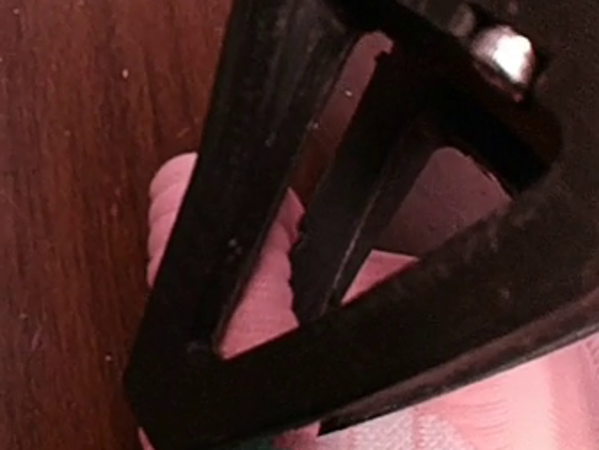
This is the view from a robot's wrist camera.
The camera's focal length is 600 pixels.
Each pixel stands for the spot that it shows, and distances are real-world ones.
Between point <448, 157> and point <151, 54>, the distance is 81mm.
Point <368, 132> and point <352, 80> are 45mm apart.
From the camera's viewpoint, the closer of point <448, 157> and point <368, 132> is point <368, 132>.
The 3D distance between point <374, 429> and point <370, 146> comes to 53mm.
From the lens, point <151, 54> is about 117mm away.
